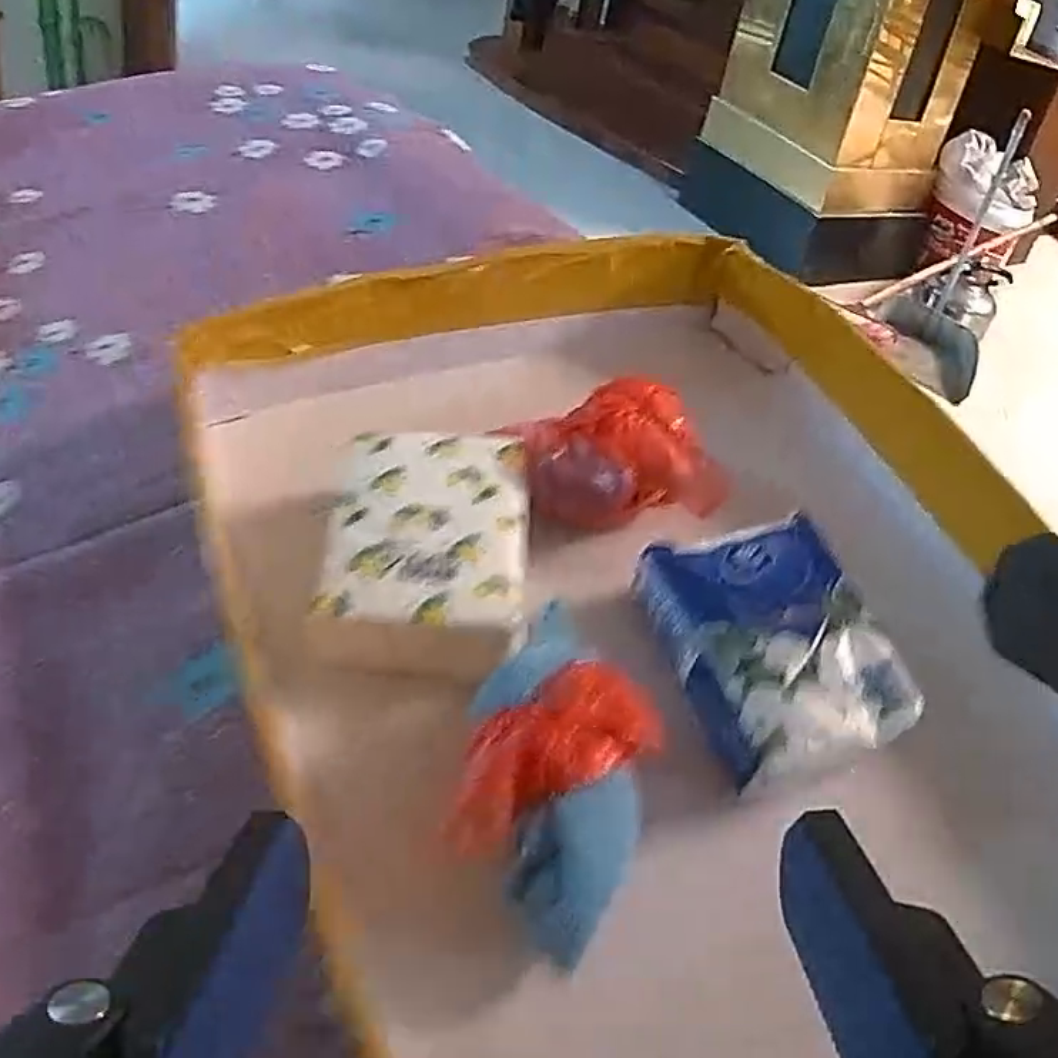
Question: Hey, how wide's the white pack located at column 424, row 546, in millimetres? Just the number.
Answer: 54

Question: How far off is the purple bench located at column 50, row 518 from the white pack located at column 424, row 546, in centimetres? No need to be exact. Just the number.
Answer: 13

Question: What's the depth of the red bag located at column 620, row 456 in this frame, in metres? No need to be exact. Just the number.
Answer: 0.26

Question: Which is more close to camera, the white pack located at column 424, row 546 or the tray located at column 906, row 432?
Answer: white pack

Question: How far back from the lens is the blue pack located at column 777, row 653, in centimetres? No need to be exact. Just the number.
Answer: 22

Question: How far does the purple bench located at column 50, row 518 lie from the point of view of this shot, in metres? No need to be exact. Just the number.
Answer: 0.26

